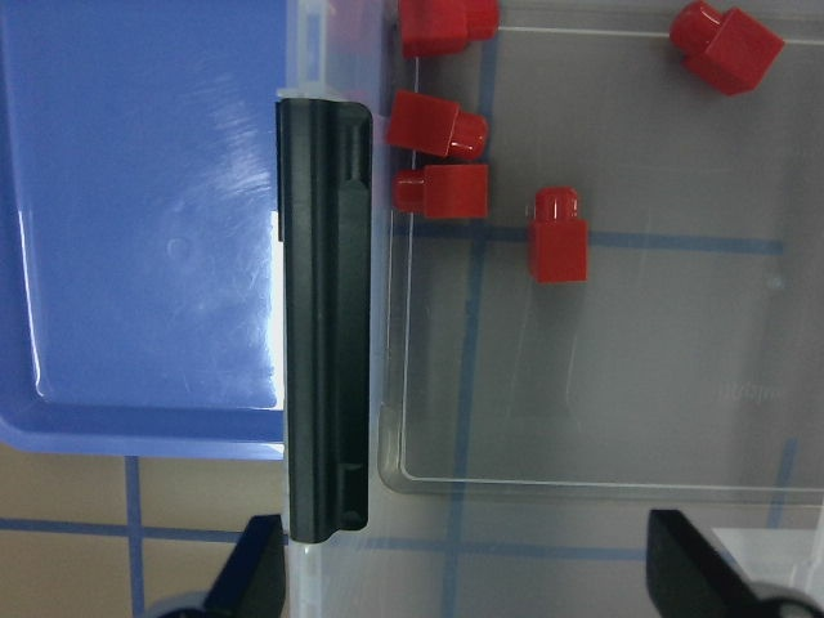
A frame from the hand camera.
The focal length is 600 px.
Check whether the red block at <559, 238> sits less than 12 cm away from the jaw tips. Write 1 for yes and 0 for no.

0

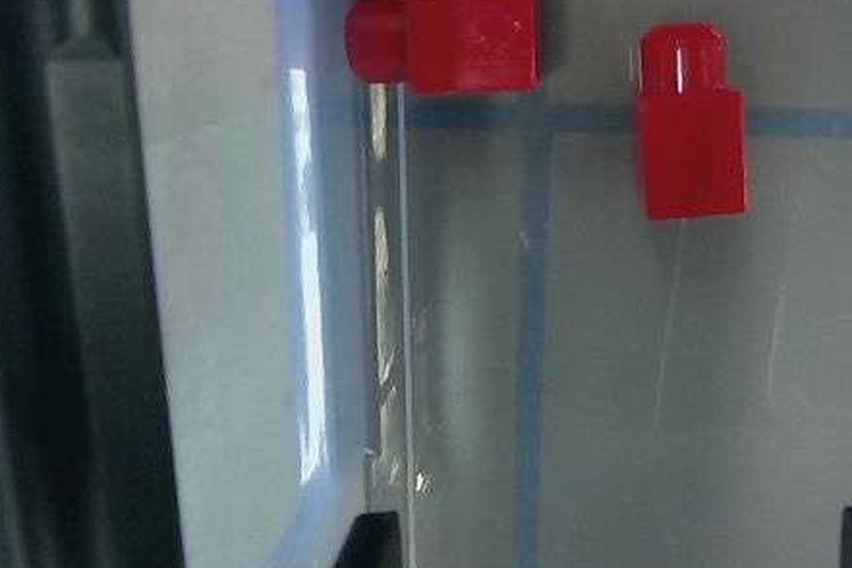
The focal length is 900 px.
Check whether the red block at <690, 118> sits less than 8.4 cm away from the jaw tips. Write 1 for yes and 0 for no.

0

